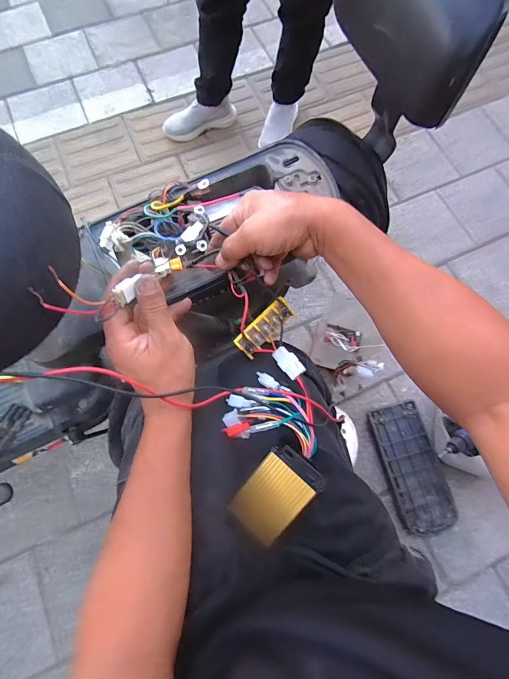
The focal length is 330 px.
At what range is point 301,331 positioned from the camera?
91.7 cm

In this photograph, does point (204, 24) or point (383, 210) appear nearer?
point (383, 210)

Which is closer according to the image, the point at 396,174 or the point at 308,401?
the point at 308,401

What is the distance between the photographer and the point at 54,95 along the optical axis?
1.245 metres

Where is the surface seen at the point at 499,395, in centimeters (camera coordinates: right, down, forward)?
(18.8, 4.3, 25.7)

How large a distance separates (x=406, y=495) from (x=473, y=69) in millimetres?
814

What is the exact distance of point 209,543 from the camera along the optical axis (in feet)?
1.215

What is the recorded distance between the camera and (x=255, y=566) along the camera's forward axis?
370 mm

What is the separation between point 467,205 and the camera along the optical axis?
1.051 metres

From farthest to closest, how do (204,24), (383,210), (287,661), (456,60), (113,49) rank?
(113,49), (204,24), (383,210), (287,661), (456,60)

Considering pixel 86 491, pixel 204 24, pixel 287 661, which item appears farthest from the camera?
pixel 204 24

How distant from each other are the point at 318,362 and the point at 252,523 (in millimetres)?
524

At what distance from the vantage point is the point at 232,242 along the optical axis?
1.118 ft

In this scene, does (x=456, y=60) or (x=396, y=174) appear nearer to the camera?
(x=456, y=60)

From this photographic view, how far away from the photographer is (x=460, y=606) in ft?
2.553

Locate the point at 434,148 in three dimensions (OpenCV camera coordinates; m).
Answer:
(0.609, -0.649, 1.136)

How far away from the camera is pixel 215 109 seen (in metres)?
1.115

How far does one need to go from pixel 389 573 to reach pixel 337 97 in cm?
140.8

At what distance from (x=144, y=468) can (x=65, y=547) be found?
62.6cm

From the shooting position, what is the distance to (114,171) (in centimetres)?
110.2

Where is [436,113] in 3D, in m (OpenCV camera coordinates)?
(0.147, -0.182, 0.270)

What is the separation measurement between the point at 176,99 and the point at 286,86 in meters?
0.443

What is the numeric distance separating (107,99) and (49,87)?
0.253 m
